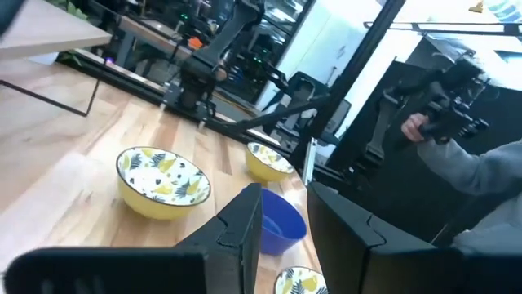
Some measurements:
Getting the patterned bowl near (164,186) to the blue bowl near (283,220) means moving it which way on screen, right or left? Format: JSON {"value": "right"}
Can you confirm whether the patterned bowl near (164,186) is narrower than 6 cm? Format: JSON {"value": false}
